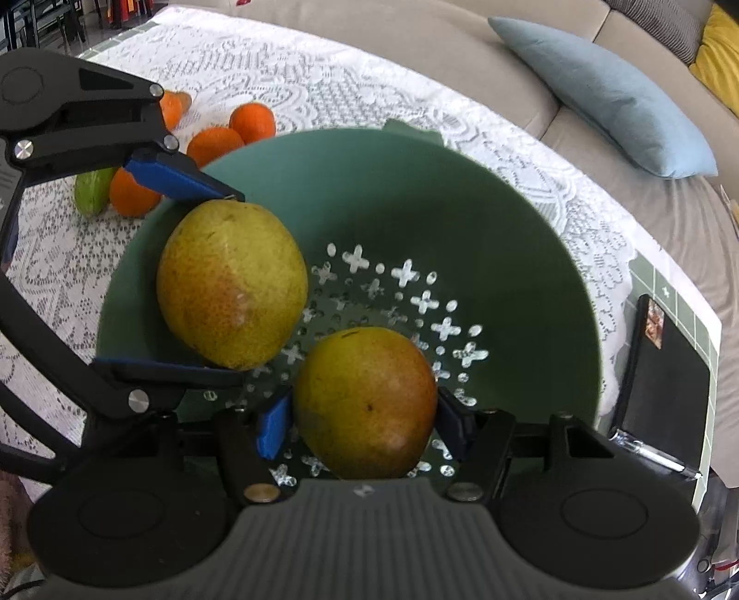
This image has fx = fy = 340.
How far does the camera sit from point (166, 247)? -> 11.3 centimetres
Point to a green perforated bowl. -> (508, 239)
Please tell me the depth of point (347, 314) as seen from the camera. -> 19.8 centimetres
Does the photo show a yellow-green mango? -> yes
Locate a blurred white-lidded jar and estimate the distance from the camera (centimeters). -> not in view
